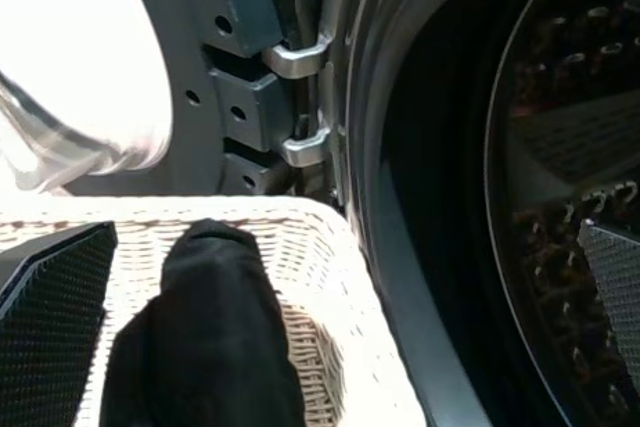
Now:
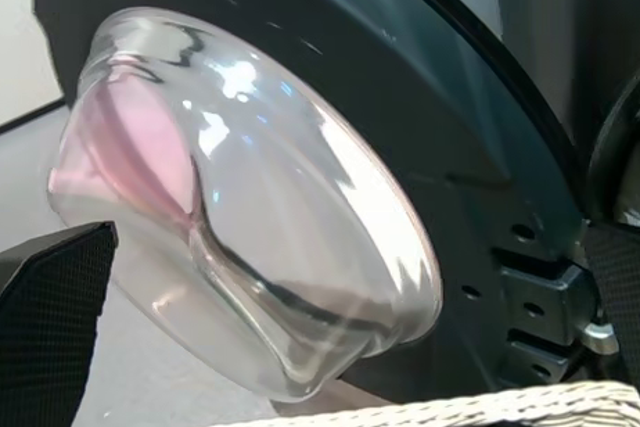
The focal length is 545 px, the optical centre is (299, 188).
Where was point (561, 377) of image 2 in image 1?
[265, 190]
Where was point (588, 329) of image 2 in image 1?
[286, 142]
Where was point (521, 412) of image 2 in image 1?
[224, 214]
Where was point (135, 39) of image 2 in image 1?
out of view
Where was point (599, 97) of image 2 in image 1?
out of view
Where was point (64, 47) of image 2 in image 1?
out of view
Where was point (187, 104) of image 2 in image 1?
out of view
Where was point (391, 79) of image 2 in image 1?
out of view
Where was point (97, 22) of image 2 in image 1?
out of view
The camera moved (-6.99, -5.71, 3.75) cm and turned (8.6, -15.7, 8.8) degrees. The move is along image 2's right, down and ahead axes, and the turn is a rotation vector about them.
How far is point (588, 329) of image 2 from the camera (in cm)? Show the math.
Match in image 1: (286, 142)
Lens distortion: small
Without the rotation = (286, 142) rotated by (-8.6, 15.7, -8.8) degrees = (437, 215)
Disparity in x = 437 - 588 = -151 px
Pixels from centre = 437 - 299 = 138 px
Depth = (focal length · move right - pixels from centre · move ahead) / disparity = (545 · (-6.99) - 138 · 3.75) / (-151) = (-3809.55 - 517.5) / (-151) = -4327.05 / (-151) = 28.7 cm
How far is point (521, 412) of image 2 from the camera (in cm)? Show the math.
Match in image 1: (224, 214)
Lens distortion: small
Without the rotation = (224, 214) rotated by (-8.6, 15.7, -8.8) degrees = (385, 297)
Disparity in x = 385 - 521 = -136 px
Pixels from centre = 385 - 299 = 86 px
Depth = (focal length · move right - pixels from centre · move ahead) / disparity = (545 · (-6.99) - 86 · 3.75) / (-136) = (-3809.55 - 322.5) / (-136) = -4132.05 / (-136) = 30.4 cm
